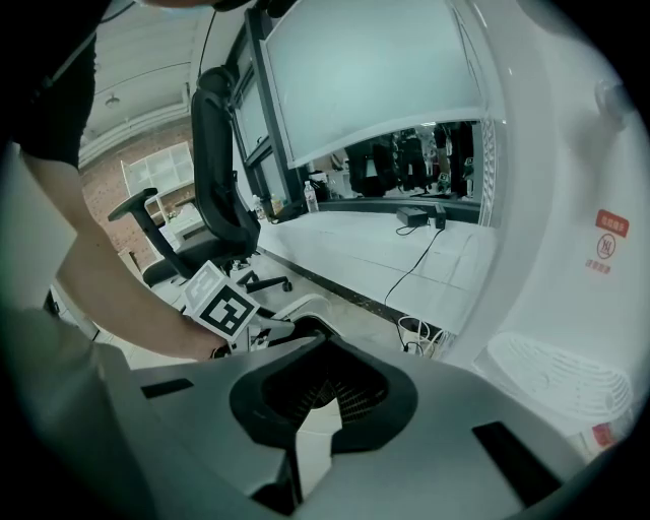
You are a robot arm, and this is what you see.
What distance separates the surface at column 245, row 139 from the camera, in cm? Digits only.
142.8

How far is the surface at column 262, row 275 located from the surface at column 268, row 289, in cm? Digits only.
26.3

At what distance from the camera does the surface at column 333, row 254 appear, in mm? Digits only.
706

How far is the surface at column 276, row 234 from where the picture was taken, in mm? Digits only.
1109

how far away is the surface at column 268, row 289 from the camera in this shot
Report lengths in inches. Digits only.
41.5

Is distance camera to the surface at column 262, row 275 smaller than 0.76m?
No

